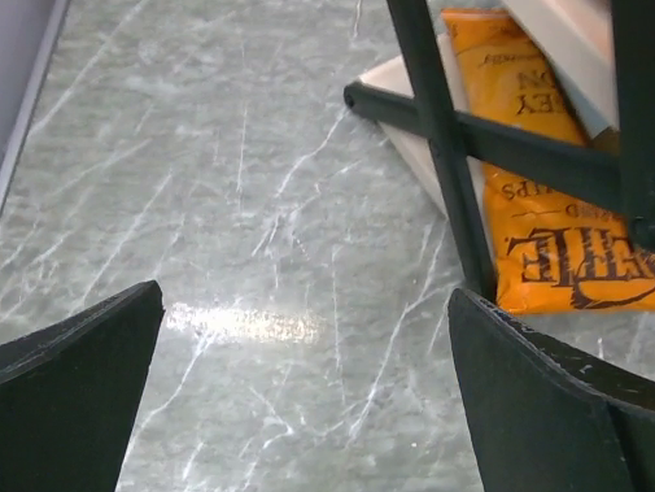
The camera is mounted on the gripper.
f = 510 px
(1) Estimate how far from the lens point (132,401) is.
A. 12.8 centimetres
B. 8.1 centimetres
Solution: A.
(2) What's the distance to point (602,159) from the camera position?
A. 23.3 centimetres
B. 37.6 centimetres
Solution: A.
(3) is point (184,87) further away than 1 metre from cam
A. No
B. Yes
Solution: A.
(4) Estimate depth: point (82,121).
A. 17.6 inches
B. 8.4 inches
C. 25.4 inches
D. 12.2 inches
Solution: A.
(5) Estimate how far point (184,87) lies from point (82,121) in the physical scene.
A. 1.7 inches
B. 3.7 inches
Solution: B.
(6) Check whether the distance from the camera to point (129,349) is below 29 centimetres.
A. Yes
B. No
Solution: A.
